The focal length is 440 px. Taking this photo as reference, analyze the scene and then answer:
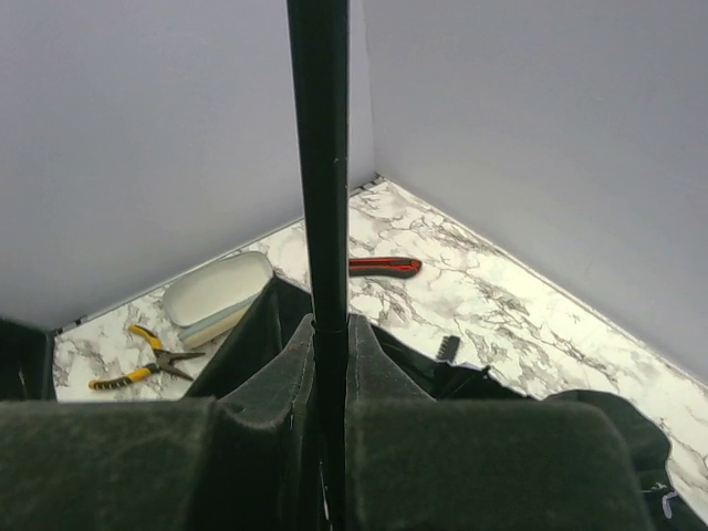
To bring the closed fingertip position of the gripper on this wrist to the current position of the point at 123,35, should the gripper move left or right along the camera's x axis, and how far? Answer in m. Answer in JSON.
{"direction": "left", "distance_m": 0.314}

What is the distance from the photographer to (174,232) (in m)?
0.787

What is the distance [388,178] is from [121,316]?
23.63 inches

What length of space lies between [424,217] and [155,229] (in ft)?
1.628

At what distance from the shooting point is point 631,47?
1.507ft

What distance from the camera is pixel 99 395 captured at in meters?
0.614

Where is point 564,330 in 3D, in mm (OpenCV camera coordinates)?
(303, 91, 630)

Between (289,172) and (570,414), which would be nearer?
(570,414)

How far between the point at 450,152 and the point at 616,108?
30.3 cm

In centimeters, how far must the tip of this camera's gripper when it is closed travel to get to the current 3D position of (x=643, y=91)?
50.0

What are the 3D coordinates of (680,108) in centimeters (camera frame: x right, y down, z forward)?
(33.8, -16.6, 44.7)

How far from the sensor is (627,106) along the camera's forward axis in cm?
48.9

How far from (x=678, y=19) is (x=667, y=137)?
11.5 cm

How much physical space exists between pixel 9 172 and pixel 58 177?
5.6cm

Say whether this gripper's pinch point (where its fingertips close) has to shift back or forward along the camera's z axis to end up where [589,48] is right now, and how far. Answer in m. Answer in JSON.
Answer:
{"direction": "forward", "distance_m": 0.346}

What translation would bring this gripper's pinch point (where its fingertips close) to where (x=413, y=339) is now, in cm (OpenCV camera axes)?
(8.9, 8.5, 49.2)

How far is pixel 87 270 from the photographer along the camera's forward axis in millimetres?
733

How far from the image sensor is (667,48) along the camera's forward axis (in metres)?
0.434

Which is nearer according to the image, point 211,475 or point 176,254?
point 211,475

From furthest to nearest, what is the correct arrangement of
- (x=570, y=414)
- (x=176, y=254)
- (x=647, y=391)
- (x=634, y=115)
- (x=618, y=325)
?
(x=176, y=254) → (x=618, y=325) → (x=647, y=391) → (x=634, y=115) → (x=570, y=414)

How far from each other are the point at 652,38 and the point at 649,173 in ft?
0.475

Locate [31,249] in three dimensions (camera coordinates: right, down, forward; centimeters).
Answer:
(-50.3, -2.8, 66.4)

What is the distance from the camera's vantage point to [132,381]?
622mm

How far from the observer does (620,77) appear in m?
0.483

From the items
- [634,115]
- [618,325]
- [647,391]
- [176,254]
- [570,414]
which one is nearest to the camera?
[570,414]

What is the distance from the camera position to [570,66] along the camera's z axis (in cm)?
52.3

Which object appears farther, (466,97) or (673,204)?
(466,97)
